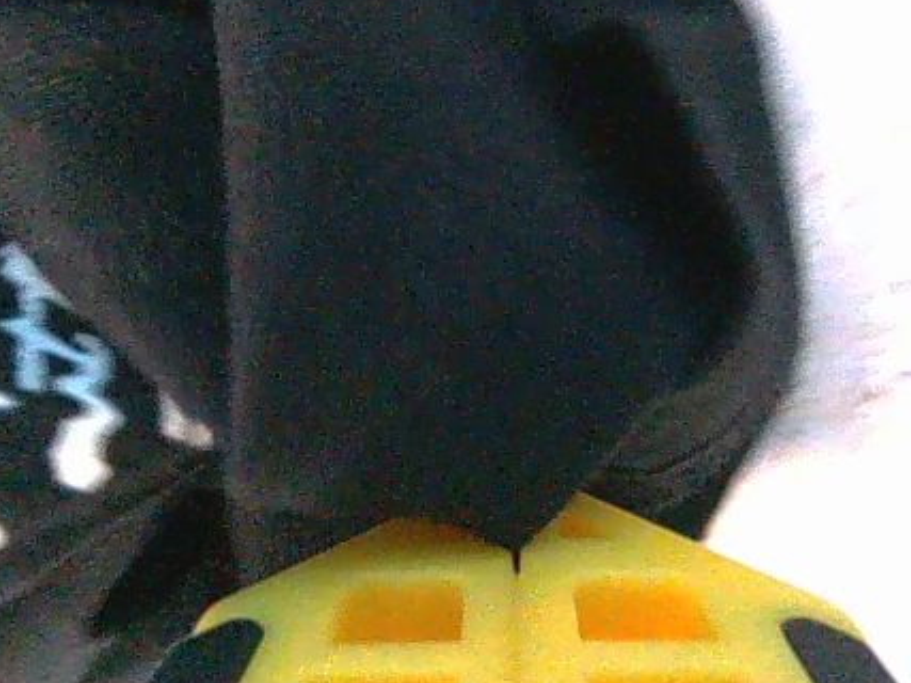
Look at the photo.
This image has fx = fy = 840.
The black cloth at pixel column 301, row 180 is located 46 mm from the end effector's fingertips.
